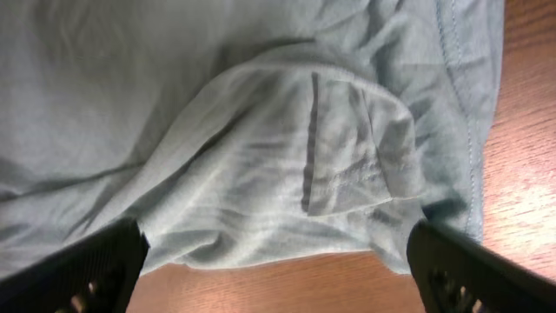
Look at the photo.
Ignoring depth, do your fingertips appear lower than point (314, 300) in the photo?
no

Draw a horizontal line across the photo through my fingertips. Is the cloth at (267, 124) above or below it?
above

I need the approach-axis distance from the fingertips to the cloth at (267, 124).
approximately 9.1 centimetres

